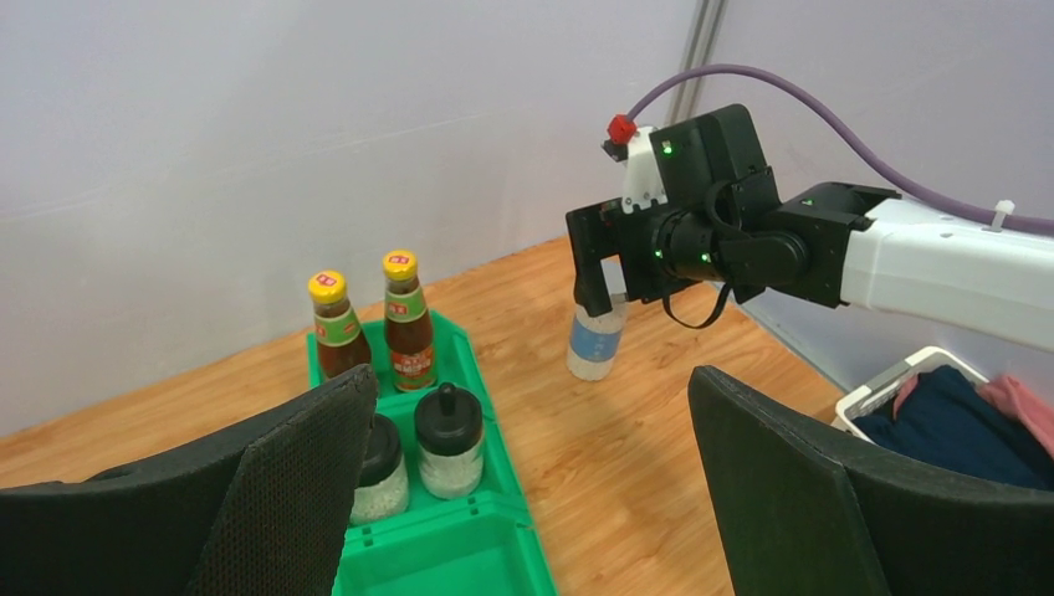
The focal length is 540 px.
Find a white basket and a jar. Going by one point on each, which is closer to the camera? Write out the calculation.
White basket: pixel (876, 391), depth ≈ 61.5 cm
Jar: pixel (448, 415), depth ≈ 48.2 cm
Comparison: 48.2 < 61.5
Closer: jar
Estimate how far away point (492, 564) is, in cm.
50.2
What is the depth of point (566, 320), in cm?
74.1
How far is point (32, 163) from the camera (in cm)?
42.6
